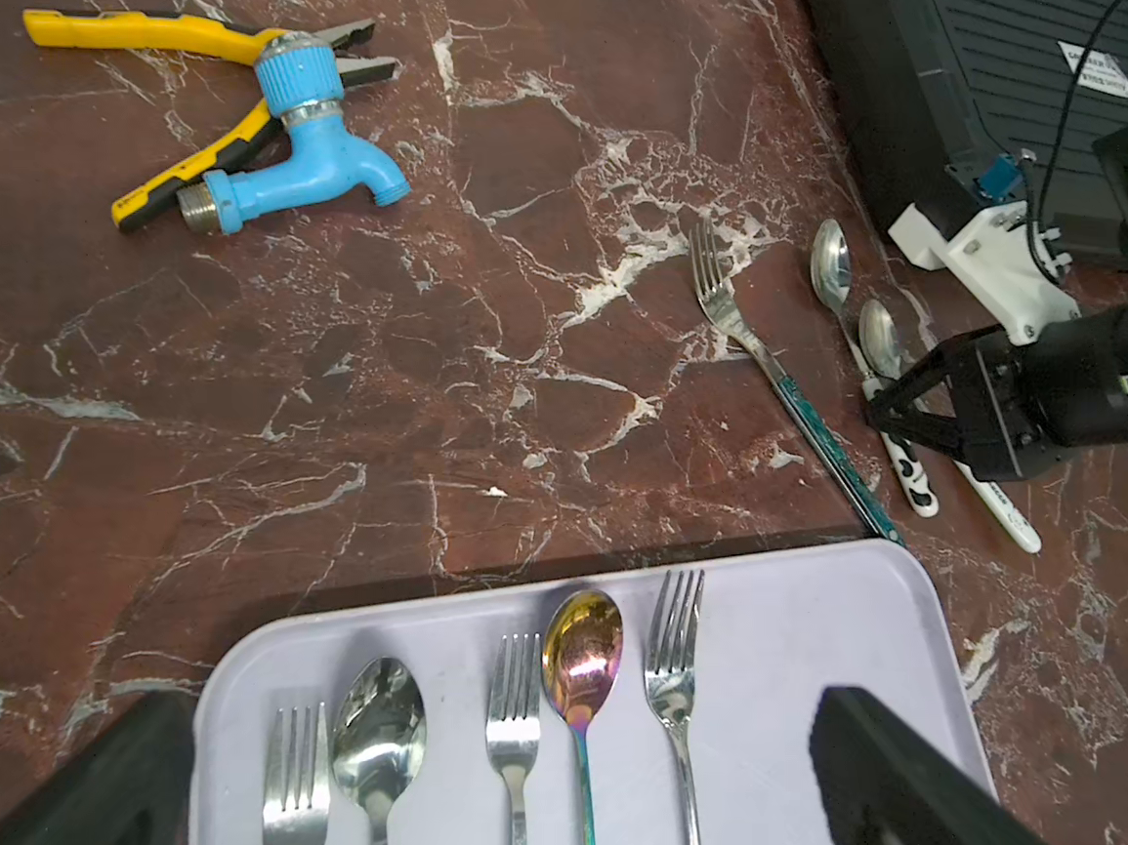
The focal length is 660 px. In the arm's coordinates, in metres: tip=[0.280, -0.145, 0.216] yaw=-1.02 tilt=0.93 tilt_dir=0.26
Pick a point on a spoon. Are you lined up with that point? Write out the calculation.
Spoon: pixel (382, 710)
Spot straight below the gripper: (323, 673)
Error right in the image ~ 0.020 m
Error up in the image ~ -0.011 m
Image right, in the arm's axes = (cos(yaw), sin(yaw)) = (cos(-1.02), sin(-1.02)) = (0.523, -0.852)
Image up, in the arm's axes = (-sin(yaw), cos(yaw)) = (0.852, 0.523)
Move = error right * image right + error up * image up = 0.020 * (0.523, -0.852) + (-0.011) * (0.852, 0.523) = (0.001, -0.023) m
Target = tip + move = (0.280, -0.145) + (0.001, -0.023) = (0.281, -0.168) m
Distance to move = sqrt(0.001**2 + (-0.023)**2) = 0.023 m
Lined up (within 0.02 m)? 0.023 >= 0.02, so no
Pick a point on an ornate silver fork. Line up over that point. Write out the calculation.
Ornate silver fork: pixel (513, 731)
Spot straight below the gripper: (323, 673)
Error right in the image ~ 0.082 m
Error up in the image ~ -0.022 m
Image right, in the arm's axes = (cos(yaw), sin(yaw)) = (cos(-1.02), sin(-1.02)) = (0.523, -0.852)
Image up, in the arm's axes = (-sin(yaw), cos(yaw)) = (0.852, 0.523)
Move = error right * image right + error up * image up = 0.082 * (0.523, -0.852) + (-0.022) * (0.852, 0.523) = (0.024, -0.081) m
Target = tip + move = (0.280, -0.145) + (0.024, -0.081) = (0.304, -0.226) m
Distance to move = sqrt(0.024**2 + (-0.081)**2) = 0.084 m
Already lined up (within 0.02 m)? 0.084 >= 0.02, so no
